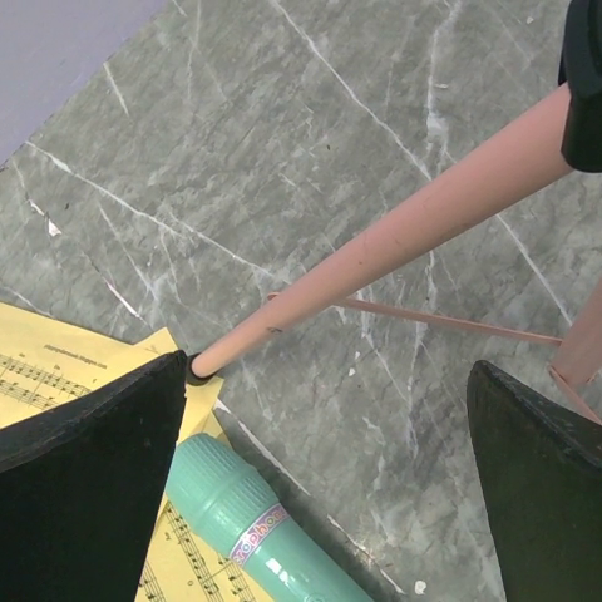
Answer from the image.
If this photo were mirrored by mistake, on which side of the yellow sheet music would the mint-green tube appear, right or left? left
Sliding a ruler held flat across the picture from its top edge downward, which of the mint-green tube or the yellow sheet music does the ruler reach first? the yellow sheet music
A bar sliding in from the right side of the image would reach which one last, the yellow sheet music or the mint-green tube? the yellow sheet music
